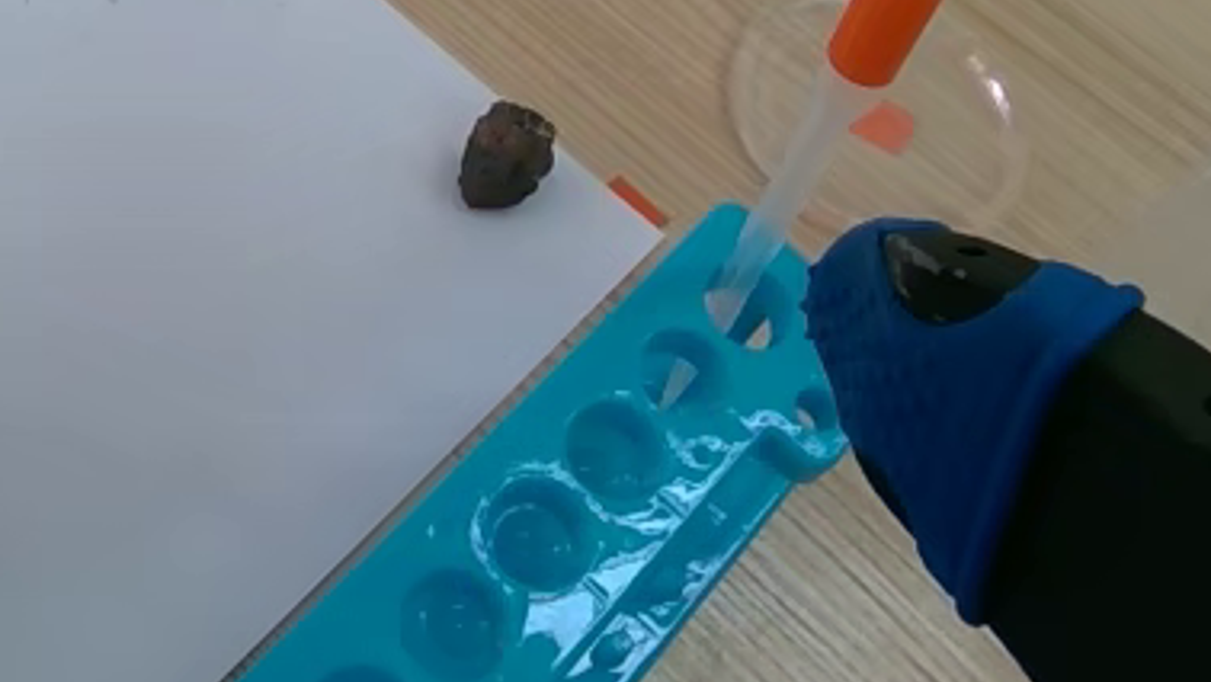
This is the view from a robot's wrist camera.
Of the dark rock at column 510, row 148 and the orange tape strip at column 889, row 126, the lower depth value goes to the dark rock.
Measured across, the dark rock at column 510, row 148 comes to 21 mm.
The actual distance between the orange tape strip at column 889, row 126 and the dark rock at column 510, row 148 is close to 129 mm.
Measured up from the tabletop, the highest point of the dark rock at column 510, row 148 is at 20 mm.
